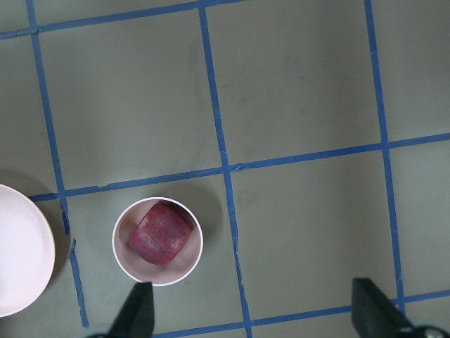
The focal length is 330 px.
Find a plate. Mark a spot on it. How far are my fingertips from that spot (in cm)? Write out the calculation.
Where the fingertips would meet: at (250, 287), depth ~ 16.0 cm
Plate: at (27, 243), depth ~ 47.5 cm
Ahead = object depth - fingertip depth = 47.5 - 16.0 = 31.5 cm
Right of the fingertips ~ -30.3 cm
Down from the fingertips ~ 4.9 cm
Total distance = sqrt(ahead**2 + right**2 + down**2) = sqrt(31.5**2 + (-30.3)**2 + 4.9**2) = 44.0 cm
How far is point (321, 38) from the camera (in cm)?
46.1
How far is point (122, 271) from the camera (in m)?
0.490
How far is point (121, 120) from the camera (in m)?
0.468
